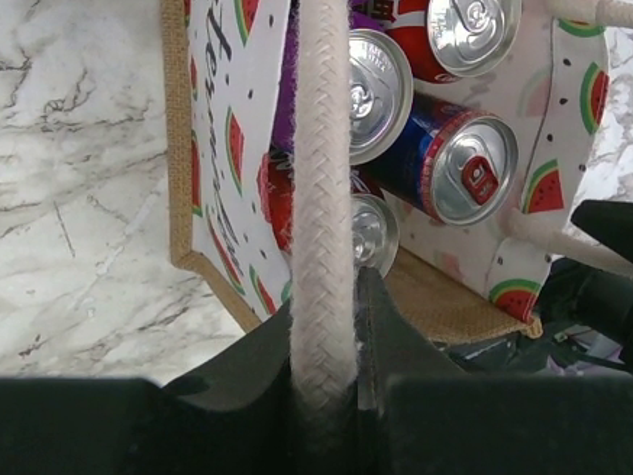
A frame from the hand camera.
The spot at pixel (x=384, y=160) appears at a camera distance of 25 cm.
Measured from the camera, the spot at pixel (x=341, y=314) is 8 cm away.
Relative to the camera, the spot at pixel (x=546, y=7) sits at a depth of 24 cm.
